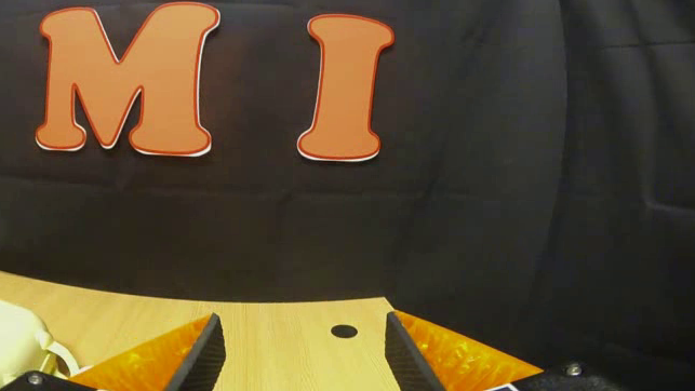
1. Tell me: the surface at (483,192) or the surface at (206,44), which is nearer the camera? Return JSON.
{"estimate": "surface at (206,44)"}
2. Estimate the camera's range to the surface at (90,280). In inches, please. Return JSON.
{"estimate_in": 23.7}
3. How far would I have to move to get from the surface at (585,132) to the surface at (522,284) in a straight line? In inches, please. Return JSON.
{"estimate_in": 15.5}
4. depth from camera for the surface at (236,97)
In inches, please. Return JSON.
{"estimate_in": 22.1}
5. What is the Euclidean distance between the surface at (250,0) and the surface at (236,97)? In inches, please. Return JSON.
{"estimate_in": 8.2}
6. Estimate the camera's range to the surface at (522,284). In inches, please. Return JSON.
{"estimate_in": 27.5}
